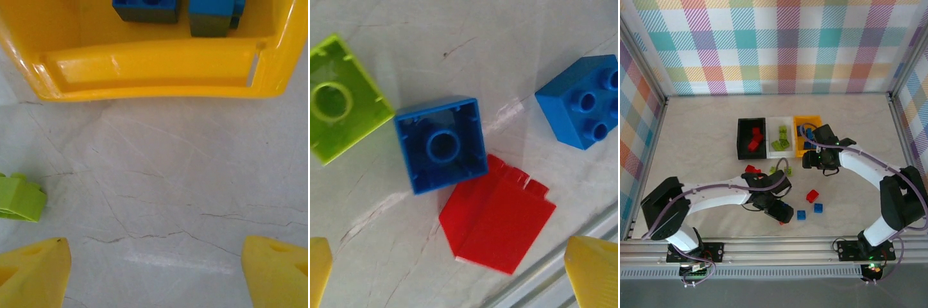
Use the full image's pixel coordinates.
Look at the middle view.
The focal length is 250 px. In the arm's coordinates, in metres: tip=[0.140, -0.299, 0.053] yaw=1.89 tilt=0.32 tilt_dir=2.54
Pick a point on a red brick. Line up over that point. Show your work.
Red brick: at (497, 221)
Spot straight below the gripper: (428, 206)
Offset right in the picture ~ 0.023 m
Offset up in the picture ~ 0.005 m, after correcting for the viewing angle (in raw pixels, the point is below the landing spot)
Picture right, in the arm's axes = (cos(yaw), sin(yaw)) = (cos(1.89), sin(1.89)) = (-0.314, 0.949)
Picture up, in the arm's axes = (-sin(yaw), cos(yaw)) = (-0.949, -0.314)
Move = offset right * picture right + offset up * picture up = 0.023 * (-0.314, 0.949) + 0.005 * (-0.949, -0.314) = (-0.012, 0.020) m
Goal = tip + move = (0.140, -0.299) + (-0.012, 0.020) = (0.128, -0.279) m
Distance to move = sqrt((-0.012)**2 + 0.020**2) = 0.023 m
Lined up already (within 0.02 m)? 0.023 >= 0.02, so no
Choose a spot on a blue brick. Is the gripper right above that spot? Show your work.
Blue brick: at (439, 144)
Spot straight below the gripper: (428, 206)
Offset right in the picture ~ 0.003 m
Offset up in the picture ~ 0.035 m
Picture right, in the arm's axes = (cos(yaw), sin(yaw)) = (cos(1.89), sin(1.89)) = (-0.314, 0.949)
Picture up, in the arm's axes = (-sin(yaw), cos(yaw)) = (-0.949, -0.314)
Move = offset right * picture right + offset up * picture up = 0.003 * (-0.314, 0.949) + 0.035 * (-0.949, -0.314) = (-0.034, -0.008) m
Goal = tip + move = (0.140, -0.299) + (-0.034, -0.008) = (0.106, -0.307) m
Distance to move = sqrt((-0.034)**2 + (-0.008)**2) = 0.035 m
Lined up (within 0.02 m)? 0.035 >= 0.02, so no
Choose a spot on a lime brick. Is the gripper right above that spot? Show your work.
Lime brick: at (324, 96)
Spot straight below the gripper: (428, 206)
Offset right in the picture ~ -0.038 m
Offset up in the picture ~ 0.056 m
Picture right, in the arm's axes = (cos(yaw), sin(yaw)) = (cos(1.89), sin(1.89)) = (-0.314, 0.949)
Picture up, in the arm's axes = (-sin(yaw), cos(yaw)) = (-0.949, -0.314)
Move = offset right * picture right + offset up * picture up = -0.038 * (-0.314, 0.949) + 0.056 * (-0.949, -0.314) = (-0.041, -0.054) m
Goal = tip + move = (0.140, -0.299) + (-0.041, -0.054) = (0.099, -0.353) m
Distance to move = sqrt((-0.041)**2 + (-0.054)**2) = 0.068 m
Lined up (within 0.02 m)? 0.068 >= 0.02, so no
